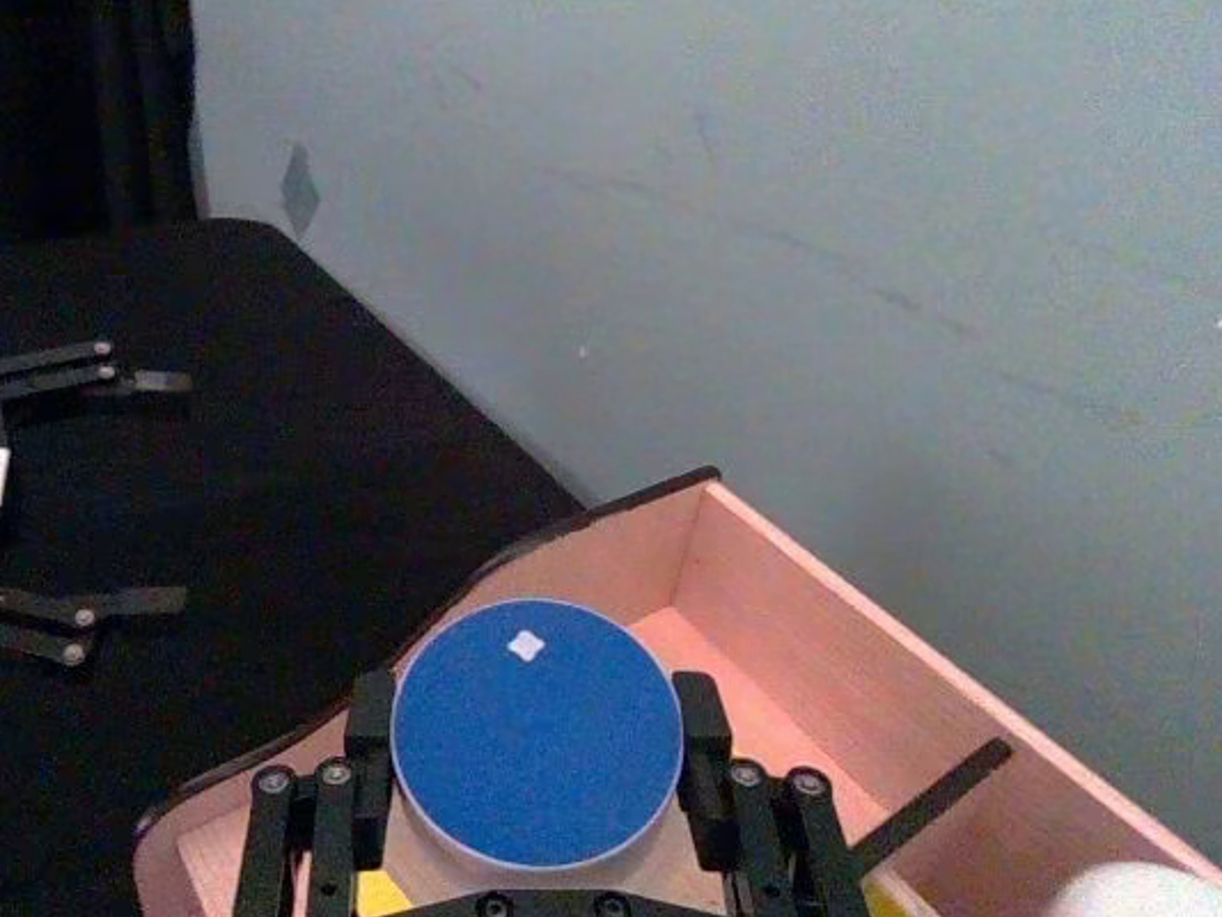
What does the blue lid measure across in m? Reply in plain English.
The blue lid is approximately 0.05 meters in width.

